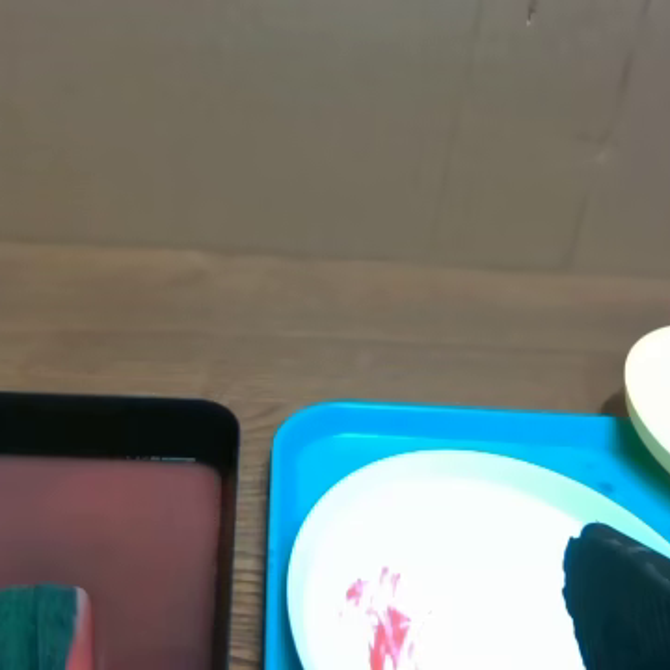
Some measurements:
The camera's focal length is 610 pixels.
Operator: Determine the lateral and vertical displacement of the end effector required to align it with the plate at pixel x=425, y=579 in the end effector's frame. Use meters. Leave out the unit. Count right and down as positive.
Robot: [0.070, 0.154]
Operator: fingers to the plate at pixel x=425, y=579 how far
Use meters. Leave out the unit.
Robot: 0.215
